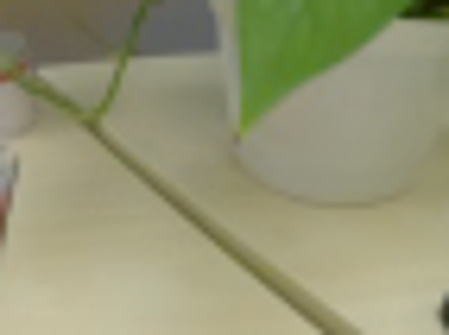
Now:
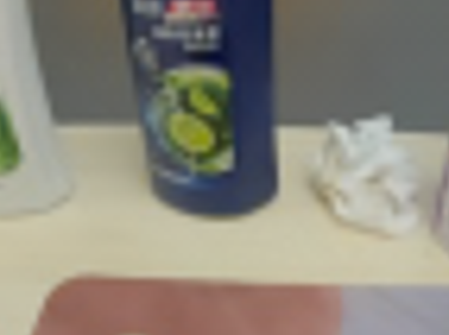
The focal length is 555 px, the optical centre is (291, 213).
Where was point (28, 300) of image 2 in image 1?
out of view
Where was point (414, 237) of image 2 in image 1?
out of view
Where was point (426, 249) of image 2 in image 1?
out of view
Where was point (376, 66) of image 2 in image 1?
out of view
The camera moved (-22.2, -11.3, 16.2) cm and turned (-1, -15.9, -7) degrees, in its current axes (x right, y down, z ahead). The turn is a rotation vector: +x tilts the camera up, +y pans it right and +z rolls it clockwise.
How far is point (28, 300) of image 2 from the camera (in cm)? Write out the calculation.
Match in image 1: out of view, so can't triangulate
Depth ≈ 25.4 cm
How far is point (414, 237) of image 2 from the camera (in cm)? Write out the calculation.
Match in image 1: out of view, so can't triangulate
Depth ≈ 29.1 cm
